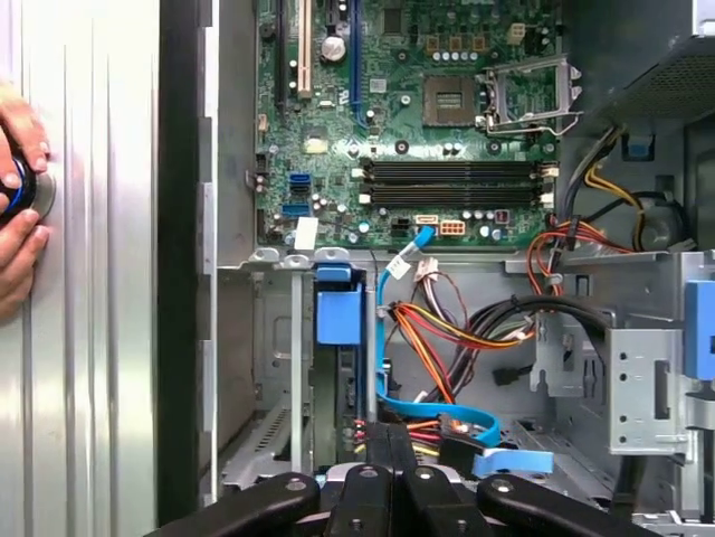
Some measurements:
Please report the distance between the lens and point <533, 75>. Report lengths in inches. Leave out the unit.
14.1

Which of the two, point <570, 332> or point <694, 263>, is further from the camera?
point <570, 332>

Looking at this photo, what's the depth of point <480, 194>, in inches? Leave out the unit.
13.9

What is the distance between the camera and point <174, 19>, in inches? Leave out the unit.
8.2

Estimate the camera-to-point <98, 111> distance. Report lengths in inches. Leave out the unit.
15.3

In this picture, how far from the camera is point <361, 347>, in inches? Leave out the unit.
9.0

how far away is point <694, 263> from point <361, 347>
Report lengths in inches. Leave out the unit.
6.6

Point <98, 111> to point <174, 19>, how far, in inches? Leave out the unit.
9.1

